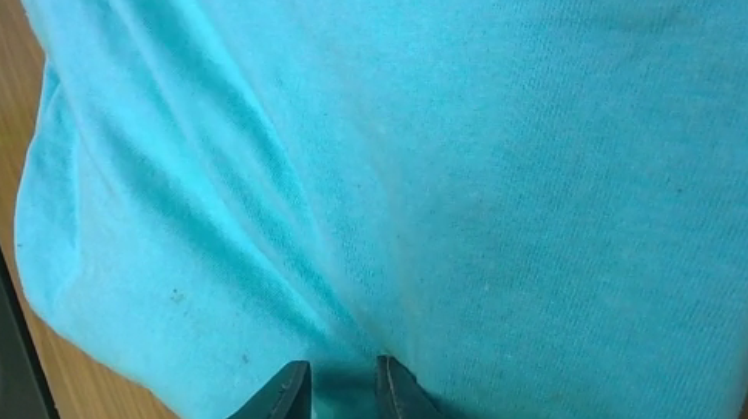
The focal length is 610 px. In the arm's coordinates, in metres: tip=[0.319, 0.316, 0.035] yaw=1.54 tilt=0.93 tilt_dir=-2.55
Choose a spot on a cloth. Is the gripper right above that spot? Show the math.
Cloth: at (497, 154)
Spot straight below the gripper: (344, 372)
Gap right in the picture: about 0.045 m
Gap up in the picture: about 0.050 m
Picture right, in the arm's axes = (cos(yaw), sin(yaw)) = (cos(1.54), sin(1.54)) = (0.031, 1.000)
Picture up, in the arm's axes = (-sin(yaw), cos(yaw)) = (-1.000, 0.031)
Move = gap right * picture right + gap up * picture up = 0.045 * (0.031, 1.000) + 0.050 * (-1.000, 0.031) = (-0.049, 0.047) m
Target = tip + move = (0.319, 0.316) + (-0.049, 0.047) = (0.270, 0.363) m
Length of the move = sqrt((-0.049)^2 + 0.047^2) = 0.068 m
Lined up (within 0.02 m)? 0.068 >= 0.02, so no
